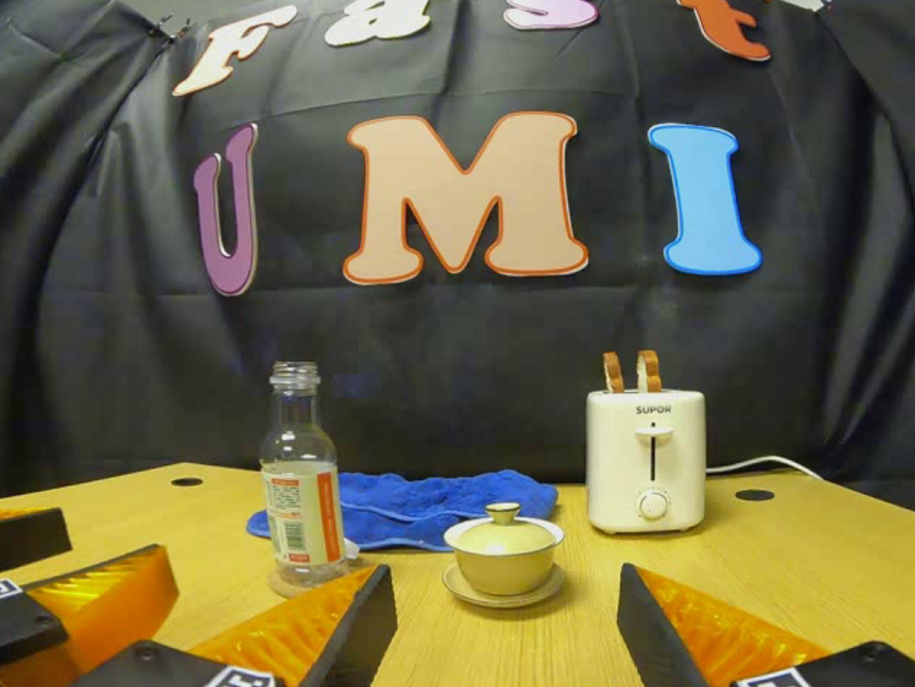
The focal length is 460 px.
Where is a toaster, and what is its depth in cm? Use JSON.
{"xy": [645, 425], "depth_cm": 45.4}
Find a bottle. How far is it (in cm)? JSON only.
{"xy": [298, 447], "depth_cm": 31.9}
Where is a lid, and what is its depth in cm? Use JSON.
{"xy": [503, 534], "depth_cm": 31.8}
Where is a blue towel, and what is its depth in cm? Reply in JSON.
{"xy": [401, 512], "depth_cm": 48.7}
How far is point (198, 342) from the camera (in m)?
0.688
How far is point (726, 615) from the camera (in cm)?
10.2
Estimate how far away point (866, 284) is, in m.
0.620
